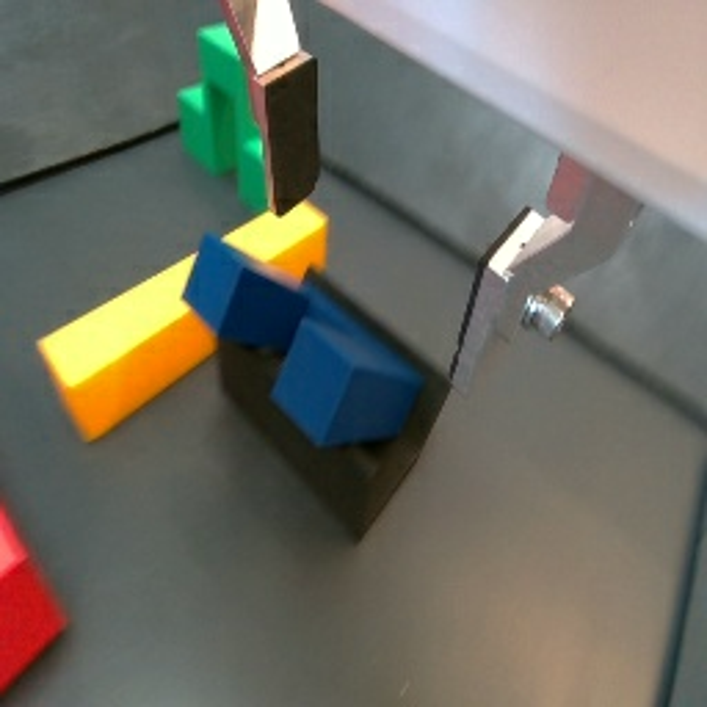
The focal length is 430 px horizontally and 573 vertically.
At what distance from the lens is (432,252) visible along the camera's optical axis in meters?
0.40

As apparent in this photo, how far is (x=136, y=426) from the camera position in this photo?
0.862 feet

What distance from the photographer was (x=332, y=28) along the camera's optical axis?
48.1 centimetres

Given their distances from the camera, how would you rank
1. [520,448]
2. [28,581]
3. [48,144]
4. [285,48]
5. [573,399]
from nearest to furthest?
[285,48]
[28,581]
[520,448]
[573,399]
[48,144]

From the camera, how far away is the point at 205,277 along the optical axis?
21.5 cm

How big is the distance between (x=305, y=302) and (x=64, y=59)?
13.61 inches

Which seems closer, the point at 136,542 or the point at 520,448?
the point at 136,542

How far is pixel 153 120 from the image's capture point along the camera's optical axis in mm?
463

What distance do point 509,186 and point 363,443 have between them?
9.34 inches

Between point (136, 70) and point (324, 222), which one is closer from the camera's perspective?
point (324, 222)

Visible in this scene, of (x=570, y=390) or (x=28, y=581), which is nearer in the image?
(x=28, y=581)

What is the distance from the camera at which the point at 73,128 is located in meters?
0.41

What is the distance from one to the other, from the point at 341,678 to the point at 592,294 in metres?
0.29

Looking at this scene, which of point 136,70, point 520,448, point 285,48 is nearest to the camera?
point 285,48

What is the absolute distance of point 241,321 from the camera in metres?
0.22

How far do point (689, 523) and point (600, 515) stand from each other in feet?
0.19

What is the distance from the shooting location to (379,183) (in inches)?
17.22

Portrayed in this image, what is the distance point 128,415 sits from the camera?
266 millimetres

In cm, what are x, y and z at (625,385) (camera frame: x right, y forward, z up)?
(21.5, 32.9, -1.6)

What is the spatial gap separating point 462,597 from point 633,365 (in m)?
0.21

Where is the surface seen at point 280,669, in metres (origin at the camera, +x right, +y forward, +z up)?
(-0.030, 0.198, -0.108)

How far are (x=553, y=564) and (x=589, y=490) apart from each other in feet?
0.18

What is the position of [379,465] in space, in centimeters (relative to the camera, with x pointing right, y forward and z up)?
(2.0, 25.7, -4.8)
